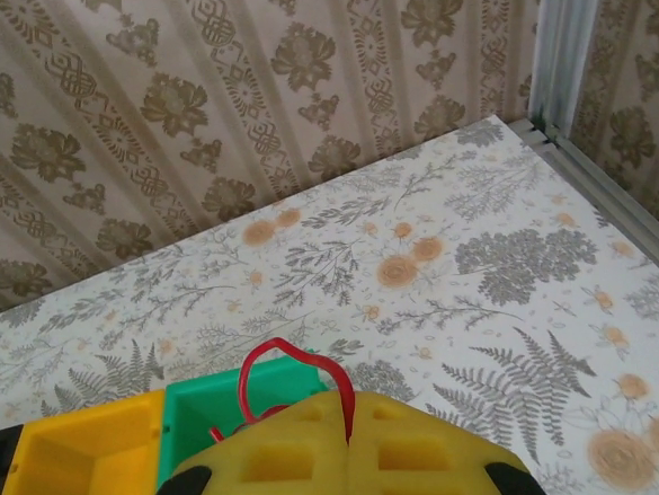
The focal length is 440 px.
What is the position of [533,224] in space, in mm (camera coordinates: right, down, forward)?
(210, -23, 445)

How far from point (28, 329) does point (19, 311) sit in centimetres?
4.0

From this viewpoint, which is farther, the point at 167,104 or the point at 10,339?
the point at 10,339

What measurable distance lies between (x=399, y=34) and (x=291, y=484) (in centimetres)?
48.1

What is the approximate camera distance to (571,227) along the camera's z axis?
0.432 meters

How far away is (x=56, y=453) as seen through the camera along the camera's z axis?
14.12 inches

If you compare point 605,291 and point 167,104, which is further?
point 167,104

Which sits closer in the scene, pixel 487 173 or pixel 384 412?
pixel 384 412

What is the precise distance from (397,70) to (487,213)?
188 millimetres

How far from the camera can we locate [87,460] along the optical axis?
0.386m

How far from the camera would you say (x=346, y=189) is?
54.4 cm

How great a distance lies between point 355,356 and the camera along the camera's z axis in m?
0.405

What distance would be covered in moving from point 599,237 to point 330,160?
1.017 ft

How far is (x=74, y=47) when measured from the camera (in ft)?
1.296

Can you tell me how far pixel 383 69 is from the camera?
48.3cm

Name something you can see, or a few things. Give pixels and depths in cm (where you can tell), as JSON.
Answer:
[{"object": "green bin", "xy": [197, 416], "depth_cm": 34.4}, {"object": "red cable", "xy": [273, 343]}]

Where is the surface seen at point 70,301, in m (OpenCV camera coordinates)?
(-0.316, 0.066, 0.541)

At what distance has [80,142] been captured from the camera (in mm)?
457
